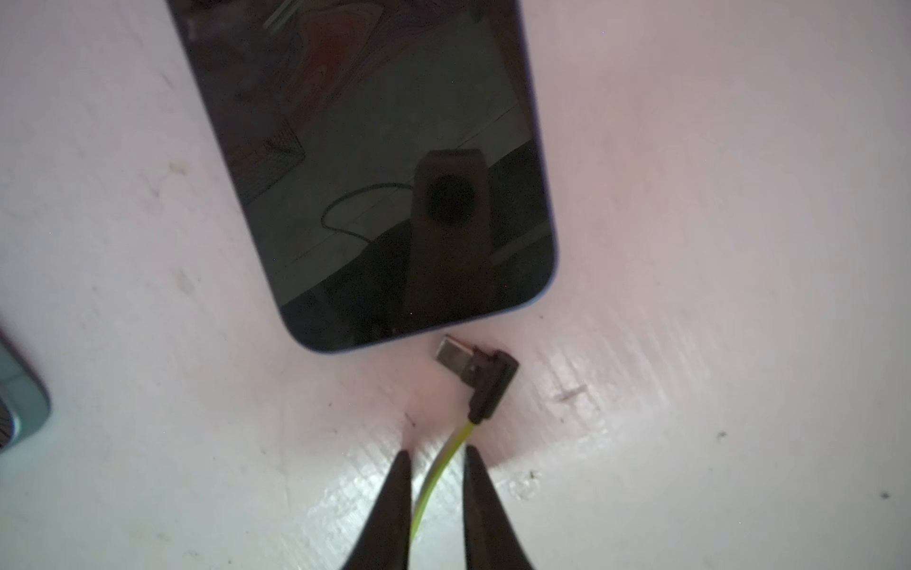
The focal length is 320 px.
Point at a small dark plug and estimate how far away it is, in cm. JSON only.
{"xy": [485, 371], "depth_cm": 9.0}
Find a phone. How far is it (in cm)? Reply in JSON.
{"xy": [371, 101], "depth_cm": 7.2}
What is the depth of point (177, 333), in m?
0.092
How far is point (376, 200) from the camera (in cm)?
7.7
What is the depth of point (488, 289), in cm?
8.3
